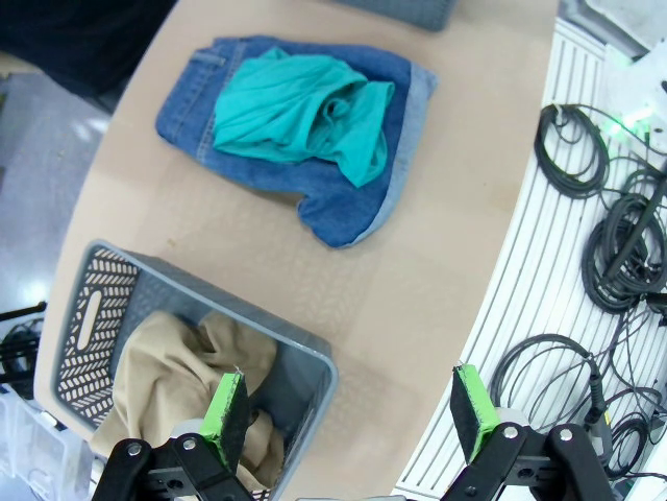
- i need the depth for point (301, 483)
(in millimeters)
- ~459 mm
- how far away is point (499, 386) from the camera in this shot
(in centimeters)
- ~58.6 cm
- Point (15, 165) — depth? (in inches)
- ~54.8 in
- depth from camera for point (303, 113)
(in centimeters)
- ~39.6 cm
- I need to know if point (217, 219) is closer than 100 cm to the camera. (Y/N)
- Y
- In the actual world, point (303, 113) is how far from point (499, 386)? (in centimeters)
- ~53.6 cm
